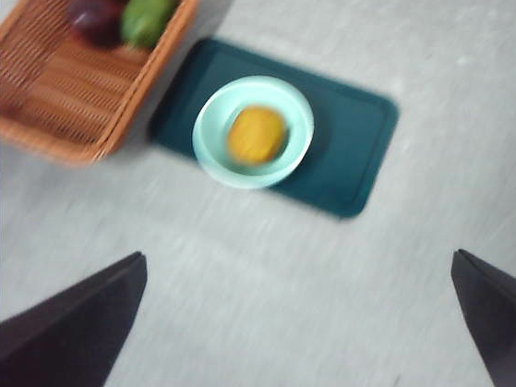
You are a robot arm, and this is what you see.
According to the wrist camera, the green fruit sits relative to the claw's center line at 5.6 centimetres up.
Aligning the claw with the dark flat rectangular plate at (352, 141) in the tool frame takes 6.2 centimetres to the right and 7.9 centimetres down.
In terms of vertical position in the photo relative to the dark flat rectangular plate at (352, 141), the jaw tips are further down.
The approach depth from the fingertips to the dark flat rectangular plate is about 35.6 centimetres.
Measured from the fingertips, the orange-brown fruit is 32.6 centimetres away.
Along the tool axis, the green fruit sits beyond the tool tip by 40.2 centimetres.
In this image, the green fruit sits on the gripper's left.
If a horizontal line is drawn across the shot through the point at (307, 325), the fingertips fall above it.
